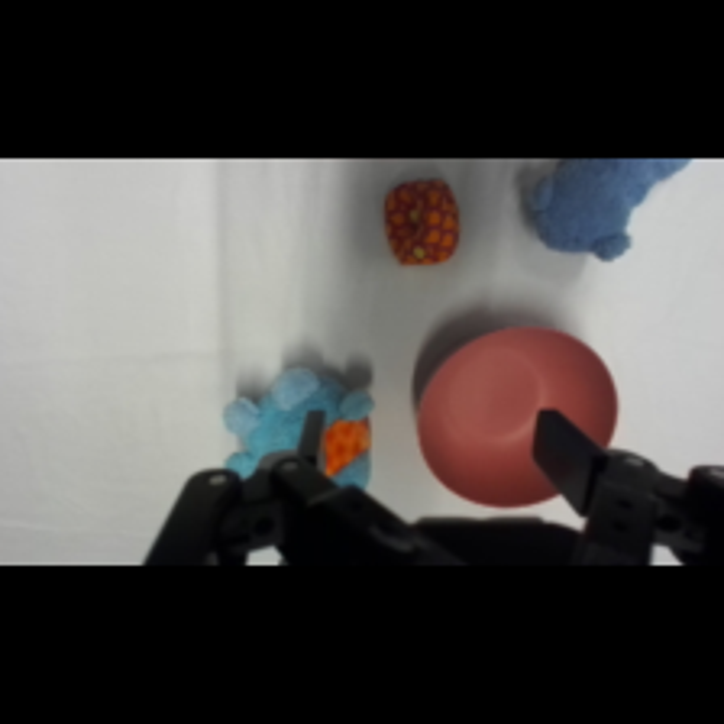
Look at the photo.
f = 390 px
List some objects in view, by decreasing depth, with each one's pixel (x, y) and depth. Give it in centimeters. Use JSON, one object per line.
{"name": "red bowl", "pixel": [476, 418], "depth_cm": 41.2}
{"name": "light blue plush toy", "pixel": [273, 425], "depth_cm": 35.4}
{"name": "light blue plush toy", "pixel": [586, 205], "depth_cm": 29.3}

